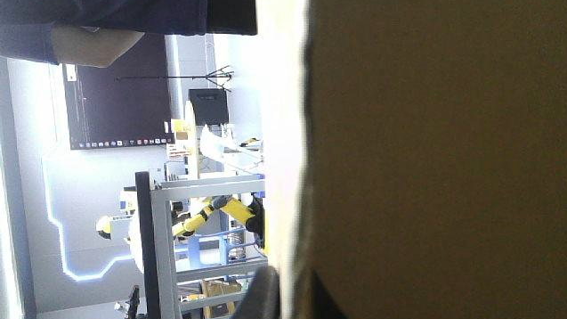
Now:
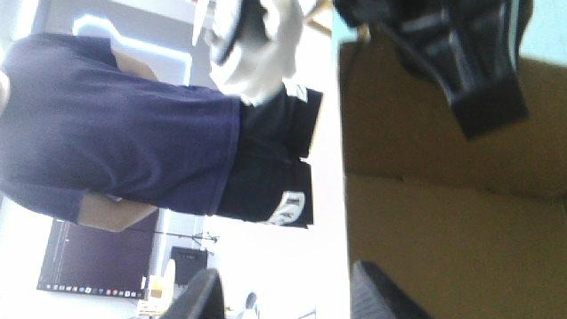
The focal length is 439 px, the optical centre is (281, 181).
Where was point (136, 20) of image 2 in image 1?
out of view
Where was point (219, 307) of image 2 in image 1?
on the gripper
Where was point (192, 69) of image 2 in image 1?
out of view
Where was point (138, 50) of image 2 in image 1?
out of view
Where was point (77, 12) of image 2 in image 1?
out of view
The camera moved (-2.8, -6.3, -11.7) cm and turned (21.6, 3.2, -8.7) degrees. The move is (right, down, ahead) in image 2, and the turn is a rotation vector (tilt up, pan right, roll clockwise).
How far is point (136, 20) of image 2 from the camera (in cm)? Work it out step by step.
Same point in image 1: out of view, so can't triangulate
Depth by eye: about 440.6 cm
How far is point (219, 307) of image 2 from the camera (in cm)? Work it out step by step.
Same point in image 1: it moves with the camera, so can't triangulate
Depth by eye: about 11.0 cm
